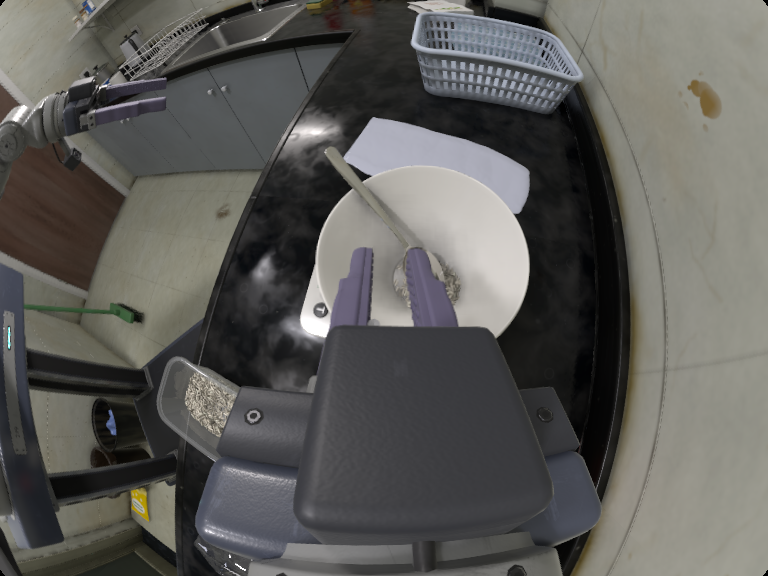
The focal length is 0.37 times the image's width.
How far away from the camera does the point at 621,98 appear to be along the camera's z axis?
10.05 inches

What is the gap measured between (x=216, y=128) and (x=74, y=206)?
1.328 meters

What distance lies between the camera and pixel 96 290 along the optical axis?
1.297 metres

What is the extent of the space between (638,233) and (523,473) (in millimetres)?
383

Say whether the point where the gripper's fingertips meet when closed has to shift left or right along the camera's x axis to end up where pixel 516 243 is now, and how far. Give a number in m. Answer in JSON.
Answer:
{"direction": "right", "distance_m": 0.118}

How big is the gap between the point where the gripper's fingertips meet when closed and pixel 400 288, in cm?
14.4

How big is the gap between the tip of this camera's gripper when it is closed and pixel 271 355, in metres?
0.236

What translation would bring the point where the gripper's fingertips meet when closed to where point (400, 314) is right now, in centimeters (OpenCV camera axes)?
(1.3, 4.2, 11.6)

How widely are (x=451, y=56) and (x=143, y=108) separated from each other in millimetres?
448

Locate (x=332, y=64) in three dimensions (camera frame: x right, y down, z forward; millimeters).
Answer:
(-117, -508, 507)

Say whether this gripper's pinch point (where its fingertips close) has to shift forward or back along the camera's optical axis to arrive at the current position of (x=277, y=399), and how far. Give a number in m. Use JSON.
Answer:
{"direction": "back", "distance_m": 0.108}

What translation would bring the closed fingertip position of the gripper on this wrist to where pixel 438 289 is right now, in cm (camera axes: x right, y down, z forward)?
(2.1, 1.6, -4.3)

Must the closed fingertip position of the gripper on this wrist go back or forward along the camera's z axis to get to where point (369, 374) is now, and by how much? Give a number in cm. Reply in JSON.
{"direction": "back", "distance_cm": 12.7}

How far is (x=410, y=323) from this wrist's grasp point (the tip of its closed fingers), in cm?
11.8

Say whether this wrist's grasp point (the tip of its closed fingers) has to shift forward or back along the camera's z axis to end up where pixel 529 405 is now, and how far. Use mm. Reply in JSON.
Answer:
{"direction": "back", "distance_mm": 109}

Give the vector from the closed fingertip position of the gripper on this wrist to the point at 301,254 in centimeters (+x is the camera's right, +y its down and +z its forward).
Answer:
(-11.2, -2.8, 19.7)

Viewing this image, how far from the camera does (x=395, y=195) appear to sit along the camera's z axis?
284mm

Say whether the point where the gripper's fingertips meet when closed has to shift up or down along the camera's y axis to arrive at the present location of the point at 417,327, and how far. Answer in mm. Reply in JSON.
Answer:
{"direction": "down", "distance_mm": 23}

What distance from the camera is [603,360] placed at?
0.270 meters

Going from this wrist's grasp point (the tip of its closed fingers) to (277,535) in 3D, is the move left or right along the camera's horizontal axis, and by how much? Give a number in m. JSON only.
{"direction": "left", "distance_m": 0.021}
